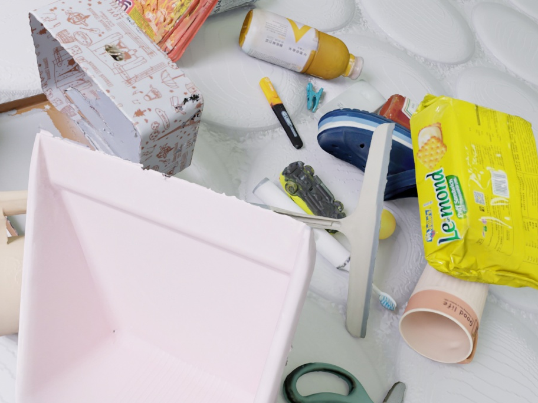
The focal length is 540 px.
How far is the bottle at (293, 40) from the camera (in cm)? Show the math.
Edge pixels: (241, 27), (362, 69)
Actual size ≈ 19.2 cm
Size in the image = sqrt((362 - 241)^2 + (69 - 27)^2) = 128 px
Depth = focal length * actual size / size in the image = 540 * 19.2 / 128 = 81.0 cm
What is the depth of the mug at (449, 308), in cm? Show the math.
Edge pixels: (456, 278), (429, 359)
Actual size ≈ 10.2 cm
Size in the image = sqrt((456 - 429)^2 + (359 - 278)^2) = 85 px
Depth = focal length * actual size / size in the image = 540 * 10.2 / 85 = 64.8 cm
